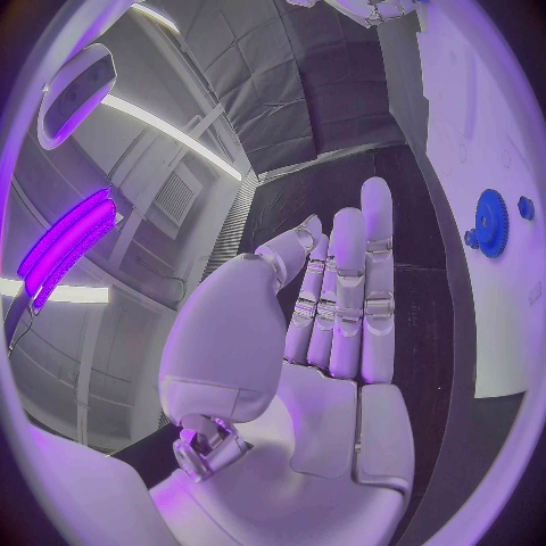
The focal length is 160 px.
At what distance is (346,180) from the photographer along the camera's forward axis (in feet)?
2.90

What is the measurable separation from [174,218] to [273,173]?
124.6 cm

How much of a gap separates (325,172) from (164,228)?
1750 mm

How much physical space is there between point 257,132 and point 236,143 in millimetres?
1546

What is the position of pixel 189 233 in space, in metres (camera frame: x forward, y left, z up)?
(1.737, 1.086, 0.412)

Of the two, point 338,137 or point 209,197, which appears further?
point 209,197

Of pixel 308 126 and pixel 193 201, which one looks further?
pixel 193 201

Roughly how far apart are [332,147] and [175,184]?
69.60 inches

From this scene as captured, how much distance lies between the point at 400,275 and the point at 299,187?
2.773ft

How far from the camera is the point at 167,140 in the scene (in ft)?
4.33

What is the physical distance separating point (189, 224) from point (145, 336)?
1191 mm

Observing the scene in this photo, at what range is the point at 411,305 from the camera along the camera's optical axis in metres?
0.53

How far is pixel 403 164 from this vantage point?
2.249 feet

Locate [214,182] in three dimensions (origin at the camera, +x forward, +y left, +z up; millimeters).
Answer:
(2024, 906, 1092)

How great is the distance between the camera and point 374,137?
0.81 m

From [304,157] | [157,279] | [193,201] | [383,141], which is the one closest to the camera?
[383,141]

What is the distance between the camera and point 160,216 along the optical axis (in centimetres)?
145.1

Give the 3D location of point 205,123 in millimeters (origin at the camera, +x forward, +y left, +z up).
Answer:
(1705, 1029, 1774)

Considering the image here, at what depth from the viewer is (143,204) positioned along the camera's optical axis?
1204 mm

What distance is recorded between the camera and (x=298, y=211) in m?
1.00

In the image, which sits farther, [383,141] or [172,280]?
[172,280]

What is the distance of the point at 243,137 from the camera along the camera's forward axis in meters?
1.13

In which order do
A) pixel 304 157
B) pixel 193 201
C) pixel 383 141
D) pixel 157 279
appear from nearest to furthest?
pixel 383 141, pixel 304 157, pixel 157 279, pixel 193 201
